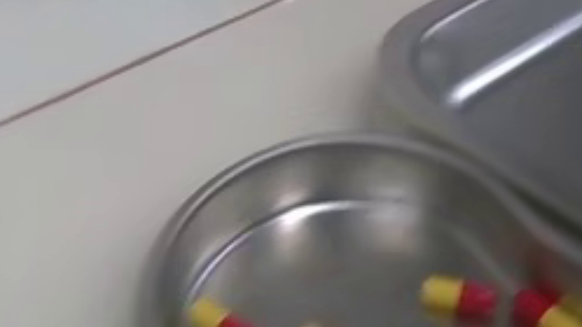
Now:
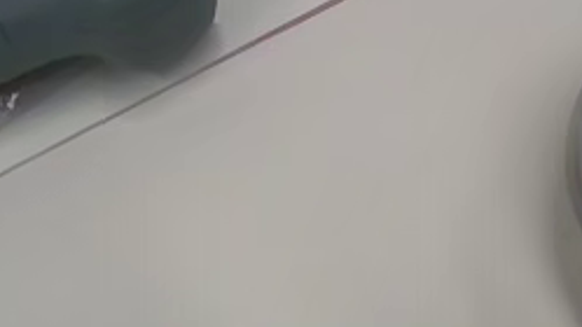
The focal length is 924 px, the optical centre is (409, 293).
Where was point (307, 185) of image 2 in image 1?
out of view
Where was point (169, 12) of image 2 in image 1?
out of view
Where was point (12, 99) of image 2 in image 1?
out of view
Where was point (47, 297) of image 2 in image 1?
out of view
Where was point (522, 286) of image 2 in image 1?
out of view
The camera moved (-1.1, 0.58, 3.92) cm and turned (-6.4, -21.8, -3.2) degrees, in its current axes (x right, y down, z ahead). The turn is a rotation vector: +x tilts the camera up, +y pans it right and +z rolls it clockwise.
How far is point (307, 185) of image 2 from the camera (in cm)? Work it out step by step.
In image 1: out of view, so can't triangulate
Estimated depth ≈ 22.5 cm
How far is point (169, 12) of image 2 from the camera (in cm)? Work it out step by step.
In image 1: out of view, so can't triangulate
Estimated depth ≈ 24.8 cm
